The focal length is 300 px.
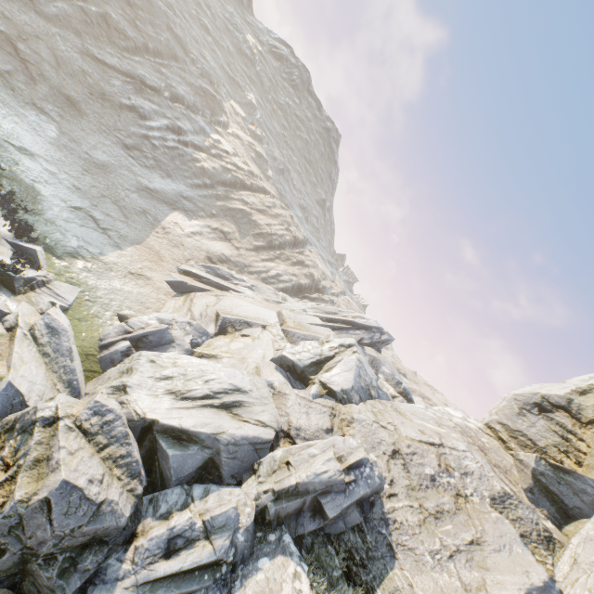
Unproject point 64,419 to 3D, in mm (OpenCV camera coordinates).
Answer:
(-5483, 2878, 7004)

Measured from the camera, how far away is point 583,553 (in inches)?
365

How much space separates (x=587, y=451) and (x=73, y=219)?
27.5 m

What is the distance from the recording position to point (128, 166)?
958 inches

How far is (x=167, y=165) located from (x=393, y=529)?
31.7 metres

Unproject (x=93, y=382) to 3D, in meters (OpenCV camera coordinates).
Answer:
(-7.55, 3.18, 11.00)

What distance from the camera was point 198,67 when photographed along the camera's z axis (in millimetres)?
43406

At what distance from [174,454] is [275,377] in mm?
6780

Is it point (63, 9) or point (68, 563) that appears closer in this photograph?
point (68, 563)

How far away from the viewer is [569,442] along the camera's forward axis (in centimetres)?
1335

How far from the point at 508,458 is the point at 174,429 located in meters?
15.0

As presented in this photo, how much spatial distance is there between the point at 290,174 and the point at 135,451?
68.7m

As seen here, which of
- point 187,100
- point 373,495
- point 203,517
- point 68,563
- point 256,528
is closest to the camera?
point 68,563

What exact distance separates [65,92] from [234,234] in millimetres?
16718

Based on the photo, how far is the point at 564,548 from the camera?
972cm

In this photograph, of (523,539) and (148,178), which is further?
(148,178)

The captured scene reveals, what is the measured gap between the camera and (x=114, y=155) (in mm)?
23547

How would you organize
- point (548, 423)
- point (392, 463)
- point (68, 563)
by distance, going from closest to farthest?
point (68, 563)
point (392, 463)
point (548, 423)

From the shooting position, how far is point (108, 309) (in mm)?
14523

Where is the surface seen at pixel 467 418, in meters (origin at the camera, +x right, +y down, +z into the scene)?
(9.81, 6.98, 17.11)

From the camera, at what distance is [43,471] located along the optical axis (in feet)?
20.1

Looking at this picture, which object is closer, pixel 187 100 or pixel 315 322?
pixel 315 322

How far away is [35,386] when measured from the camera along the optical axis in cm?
869
